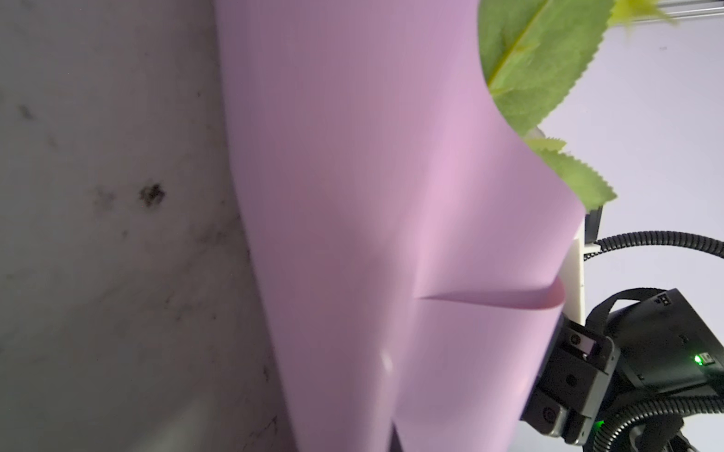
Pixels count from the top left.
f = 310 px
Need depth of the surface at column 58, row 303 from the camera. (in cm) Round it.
about 7 cm
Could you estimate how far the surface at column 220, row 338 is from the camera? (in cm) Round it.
about 11 cm
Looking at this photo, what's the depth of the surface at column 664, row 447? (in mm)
about 241 mm
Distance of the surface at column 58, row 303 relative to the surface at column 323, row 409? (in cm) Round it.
about 6 cm
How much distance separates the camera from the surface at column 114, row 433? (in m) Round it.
about 0.08 m
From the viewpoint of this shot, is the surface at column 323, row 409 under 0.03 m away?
no
